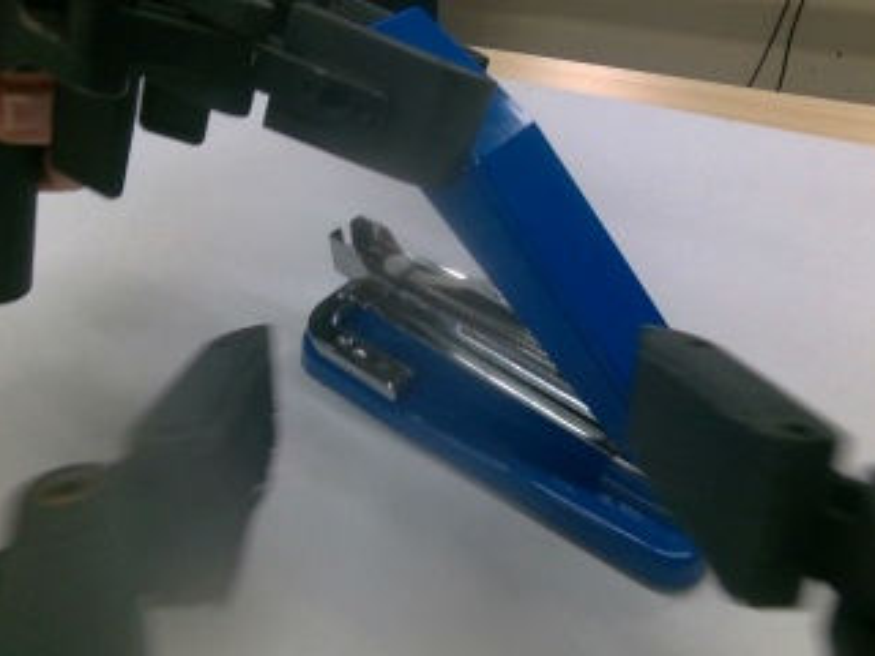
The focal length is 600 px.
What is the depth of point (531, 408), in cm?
15.3
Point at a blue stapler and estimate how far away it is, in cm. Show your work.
Pixel: (490, 362)
Edges: (438, 266), (701, 570)
Span in the image = sqrt((701 - 438)^2 + (570 - 266)^2) = 402 px
True span: about 10.2 cm
Depth = focal length * true span / span in the image = 600 * 10.2 / 402 = 15.2 cm
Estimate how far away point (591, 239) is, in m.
0.13
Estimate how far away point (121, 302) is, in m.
0.24
